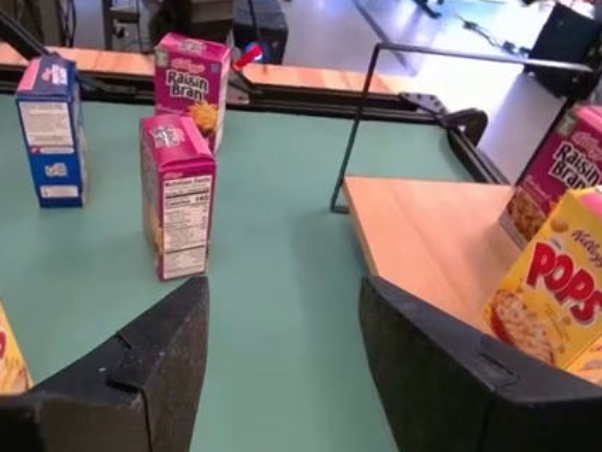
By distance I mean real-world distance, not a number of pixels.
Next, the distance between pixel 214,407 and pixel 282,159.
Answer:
12.9 inches
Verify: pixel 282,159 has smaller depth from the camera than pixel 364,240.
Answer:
no
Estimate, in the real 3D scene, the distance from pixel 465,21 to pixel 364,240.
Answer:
163.3 inches
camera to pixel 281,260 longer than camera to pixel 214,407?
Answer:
yes
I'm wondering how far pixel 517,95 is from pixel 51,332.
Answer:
130.5 inches
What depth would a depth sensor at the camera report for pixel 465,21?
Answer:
156.0 inches
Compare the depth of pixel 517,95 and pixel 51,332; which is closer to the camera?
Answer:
pixel 51,332
